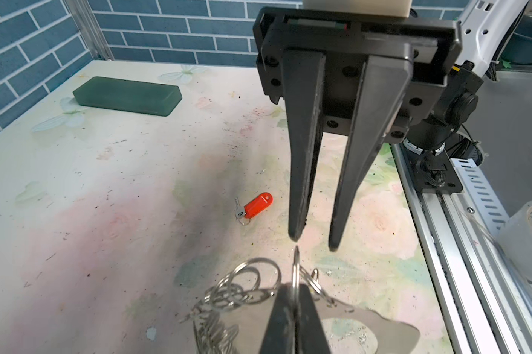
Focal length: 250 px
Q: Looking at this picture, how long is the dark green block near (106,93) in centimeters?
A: 20.3cm.
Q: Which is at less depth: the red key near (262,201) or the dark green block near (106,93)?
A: The red key.
